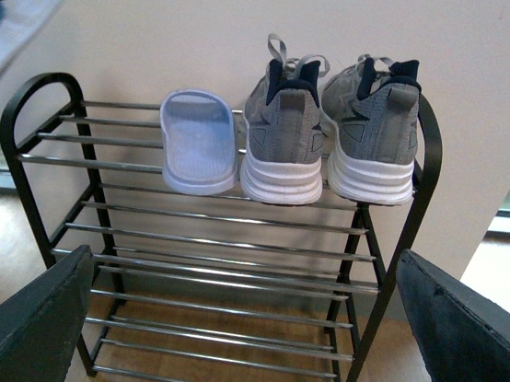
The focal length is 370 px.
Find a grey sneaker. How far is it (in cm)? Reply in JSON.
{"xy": [369, 107], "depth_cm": 31.9}
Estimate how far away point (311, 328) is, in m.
0.826
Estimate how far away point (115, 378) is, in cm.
73.4
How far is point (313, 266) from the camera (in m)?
0.755
